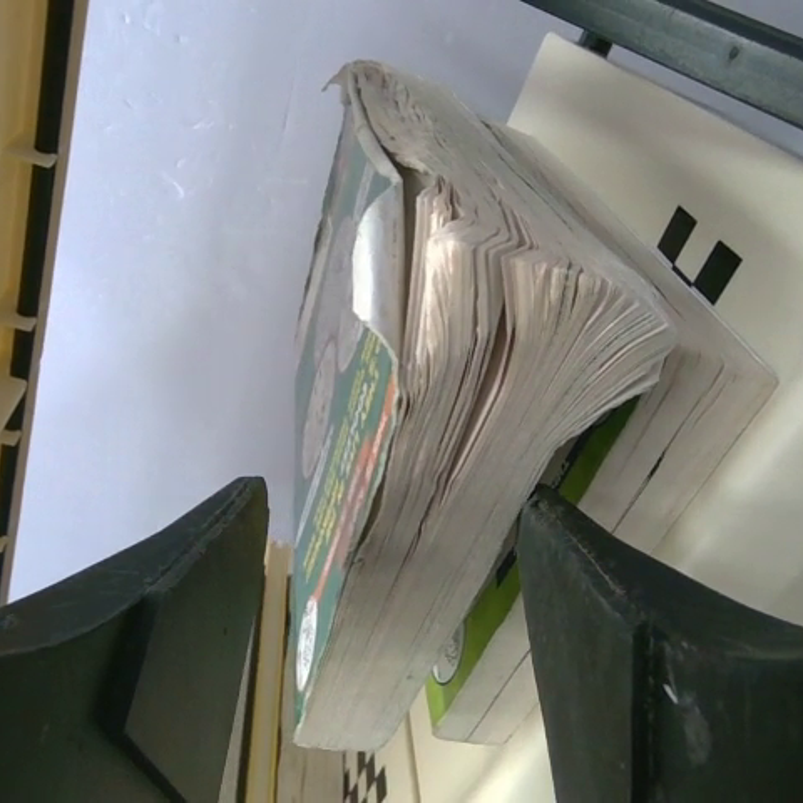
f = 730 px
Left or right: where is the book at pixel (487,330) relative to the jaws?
right
